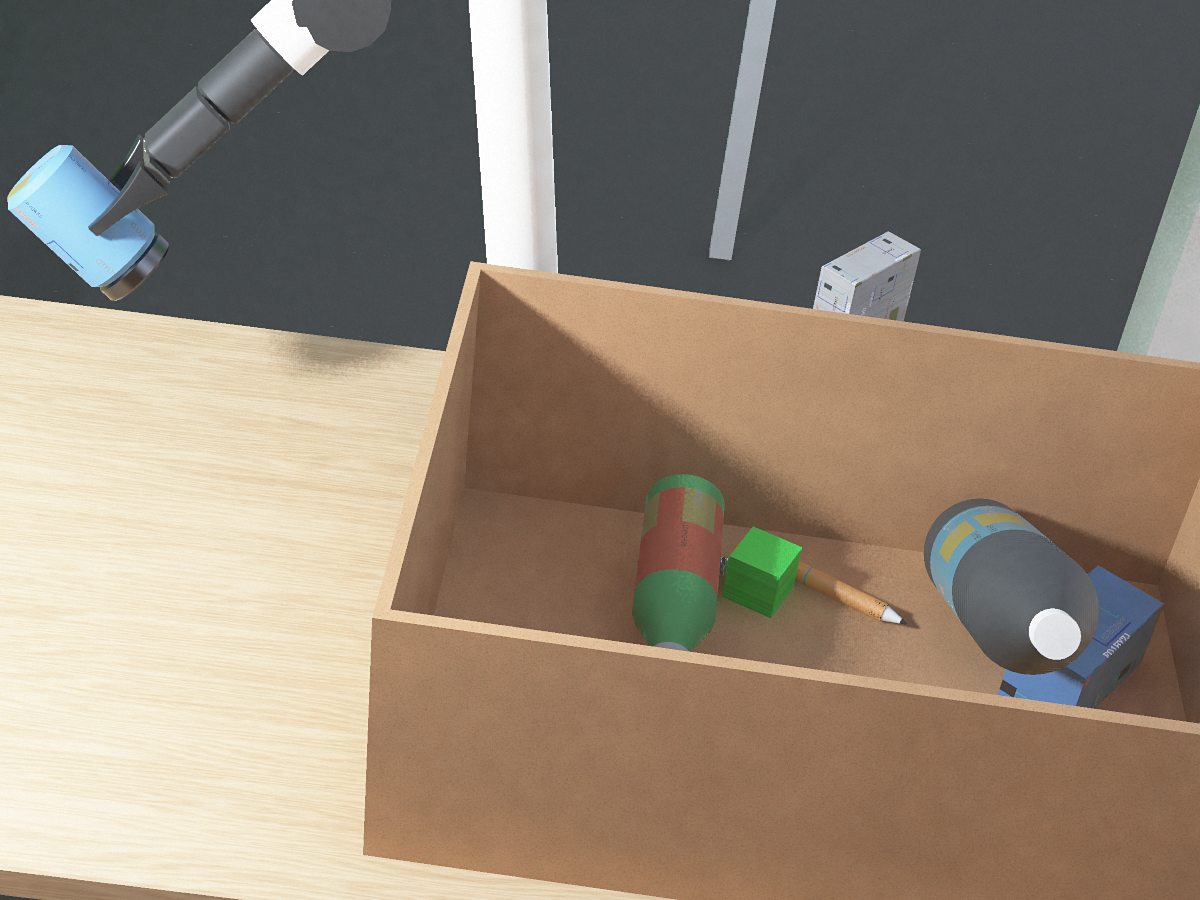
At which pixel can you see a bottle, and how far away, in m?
[679, 562], 1.395 m

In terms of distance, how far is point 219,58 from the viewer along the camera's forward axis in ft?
12.97

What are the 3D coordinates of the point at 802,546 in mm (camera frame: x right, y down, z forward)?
(167, 80, 1557)

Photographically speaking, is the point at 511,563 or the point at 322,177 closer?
the point at 511,563

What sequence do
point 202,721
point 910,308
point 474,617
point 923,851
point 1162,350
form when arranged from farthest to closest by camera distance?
point 910,308
point 1162,350
point 474,617
point 202,721
point 923,851

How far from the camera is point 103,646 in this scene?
1.39m

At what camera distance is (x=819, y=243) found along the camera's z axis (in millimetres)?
3622

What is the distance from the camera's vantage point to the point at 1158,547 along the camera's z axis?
1.54m

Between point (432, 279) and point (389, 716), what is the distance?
7.429 ft

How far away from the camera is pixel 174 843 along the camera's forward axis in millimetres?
1257

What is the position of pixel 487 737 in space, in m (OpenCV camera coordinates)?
(-0.071, 0.180, 1.184)

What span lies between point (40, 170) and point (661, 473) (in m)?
0.54

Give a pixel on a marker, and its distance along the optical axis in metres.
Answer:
(846, 594), 1.497 metres

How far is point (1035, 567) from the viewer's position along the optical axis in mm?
1261

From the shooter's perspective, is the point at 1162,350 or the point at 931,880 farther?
the point at 1162,350

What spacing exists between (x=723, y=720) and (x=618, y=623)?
315 millimetres

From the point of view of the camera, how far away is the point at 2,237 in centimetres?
335.2

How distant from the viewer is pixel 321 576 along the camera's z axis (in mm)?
1474

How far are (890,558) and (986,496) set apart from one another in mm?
95
